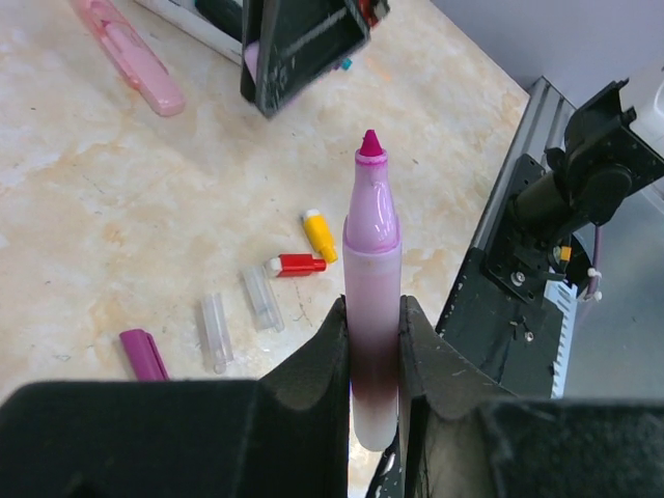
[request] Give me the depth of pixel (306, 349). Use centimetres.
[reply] About 10.1 cm.
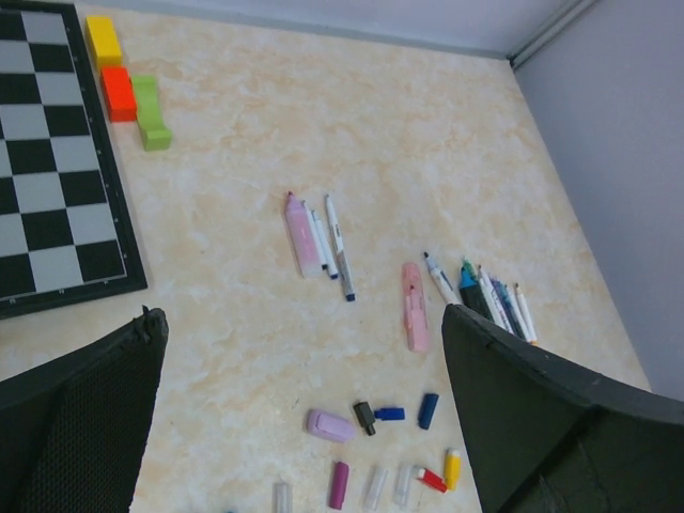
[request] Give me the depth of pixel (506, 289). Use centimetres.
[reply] About 65.3 cm.
